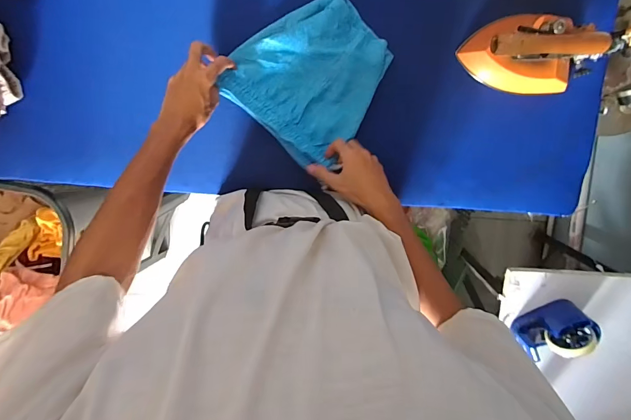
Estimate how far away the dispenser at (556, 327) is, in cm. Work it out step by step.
Edges: (525, 349), (594, 321)
True size ~ 15.9 cm
Apparent size = sqrt((594 - 525)**2 + (349 - 321)**2) = 74 px
Focal length ~ 350 px
Distance from the camera = focal length * true size / apparent size = 350 * 15.9 / 74 = 75.2 cm
